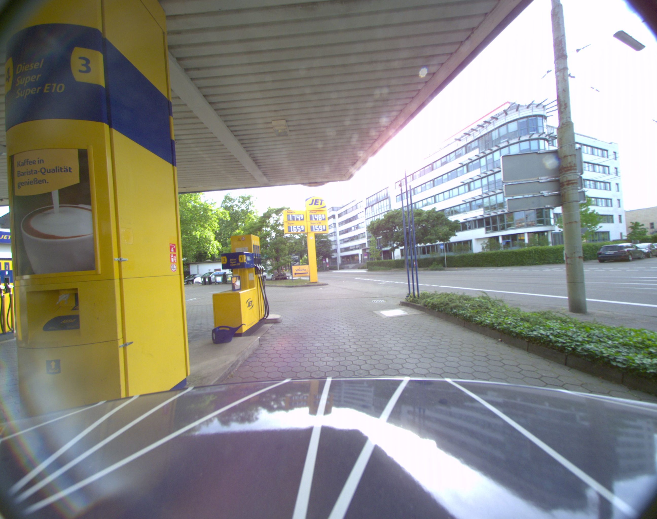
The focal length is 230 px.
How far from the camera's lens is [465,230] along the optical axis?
126 ft

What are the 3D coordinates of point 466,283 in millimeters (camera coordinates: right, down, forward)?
(8826, 1403, 14893)

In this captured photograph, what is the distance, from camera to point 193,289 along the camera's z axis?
74.6ft

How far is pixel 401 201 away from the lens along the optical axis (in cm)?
832

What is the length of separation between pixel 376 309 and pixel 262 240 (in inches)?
712

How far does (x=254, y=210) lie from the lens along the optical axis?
60.4m

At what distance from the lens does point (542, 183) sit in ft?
20.4

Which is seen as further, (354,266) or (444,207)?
(354,266)

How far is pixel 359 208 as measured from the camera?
69472 mm

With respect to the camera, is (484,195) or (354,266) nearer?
(484,195)

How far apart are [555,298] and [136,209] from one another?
12621 mm

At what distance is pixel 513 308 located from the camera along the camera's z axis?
25.2 feet

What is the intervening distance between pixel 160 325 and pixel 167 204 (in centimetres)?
135

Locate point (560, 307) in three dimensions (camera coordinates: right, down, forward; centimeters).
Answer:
(768, 150, 770)

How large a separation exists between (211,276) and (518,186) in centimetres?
2871

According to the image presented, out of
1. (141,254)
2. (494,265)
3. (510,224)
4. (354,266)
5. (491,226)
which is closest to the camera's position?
(141,254)

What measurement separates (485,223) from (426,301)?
3526 centimetres

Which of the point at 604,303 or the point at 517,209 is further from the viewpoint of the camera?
the point at 604,303

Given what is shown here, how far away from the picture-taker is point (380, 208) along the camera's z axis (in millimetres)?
59478

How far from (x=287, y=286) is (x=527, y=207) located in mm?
16344

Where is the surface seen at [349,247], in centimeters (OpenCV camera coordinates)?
(665, -477, 7742)

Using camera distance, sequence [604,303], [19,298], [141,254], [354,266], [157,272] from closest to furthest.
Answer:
[19,298] → [141,254] → [157,272] → [604,303] → [354,266]

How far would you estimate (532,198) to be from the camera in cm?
622
